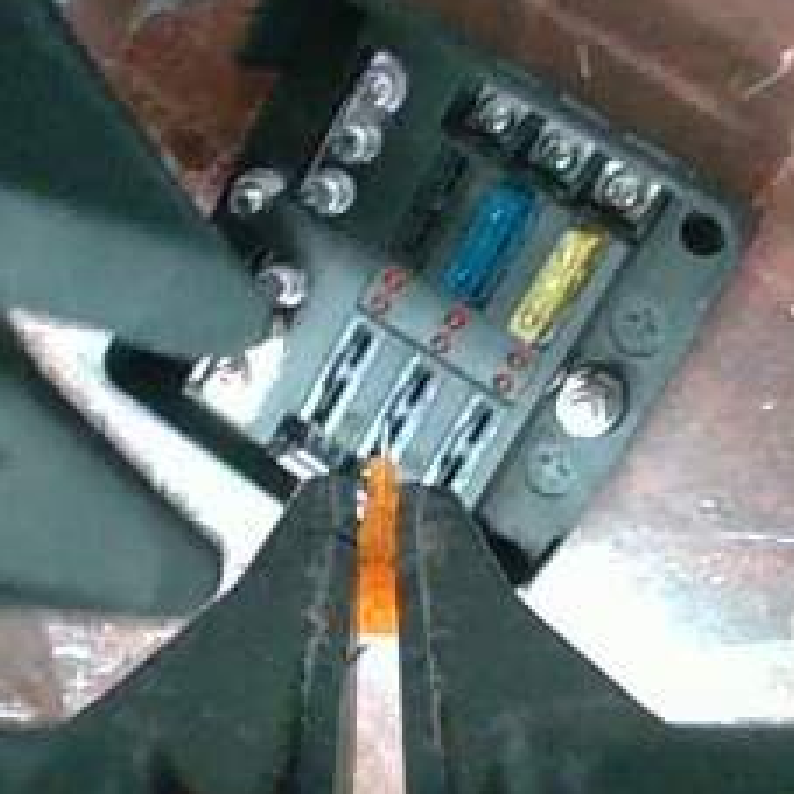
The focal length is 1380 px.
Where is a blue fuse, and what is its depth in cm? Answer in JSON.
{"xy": [498, 229], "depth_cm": 22.8}
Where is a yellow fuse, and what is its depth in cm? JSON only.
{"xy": [568, 271], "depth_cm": 22.8}
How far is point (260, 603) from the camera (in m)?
0.107
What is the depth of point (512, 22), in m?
0.243
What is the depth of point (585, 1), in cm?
23.8
